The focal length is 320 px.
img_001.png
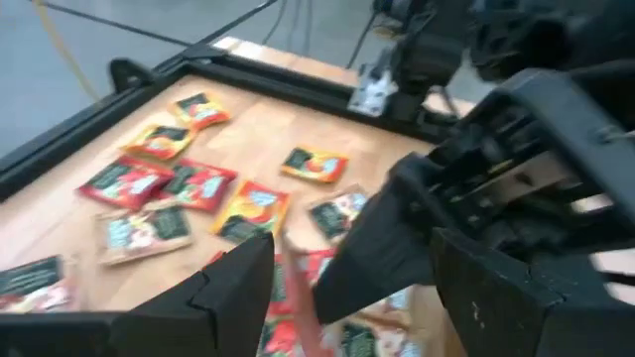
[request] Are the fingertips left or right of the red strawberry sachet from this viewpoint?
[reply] right
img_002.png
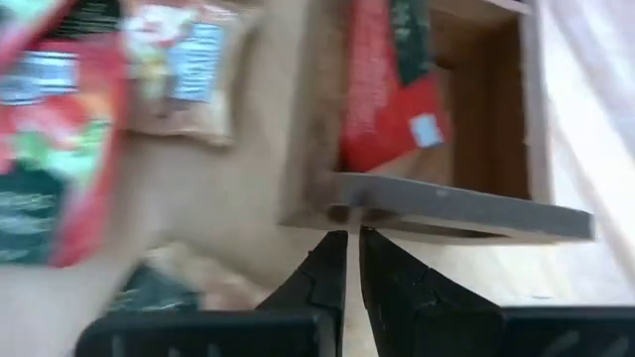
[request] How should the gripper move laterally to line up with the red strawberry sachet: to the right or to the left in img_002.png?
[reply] left
